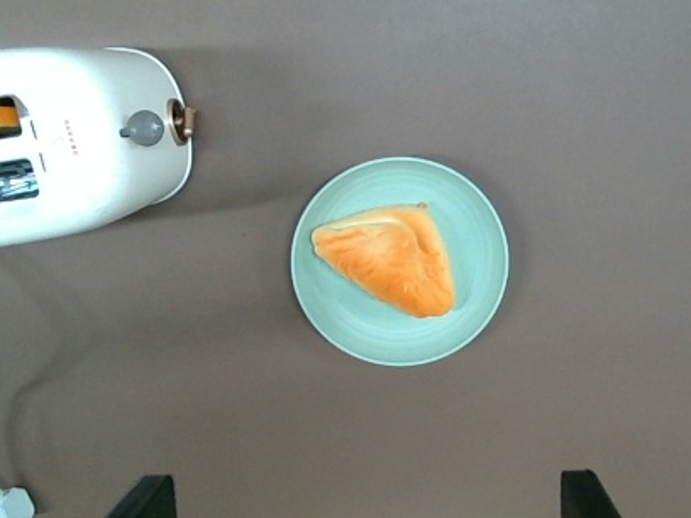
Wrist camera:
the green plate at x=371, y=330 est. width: 20 cm
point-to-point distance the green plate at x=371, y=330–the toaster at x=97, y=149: 30 cm
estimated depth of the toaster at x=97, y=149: 43 cm
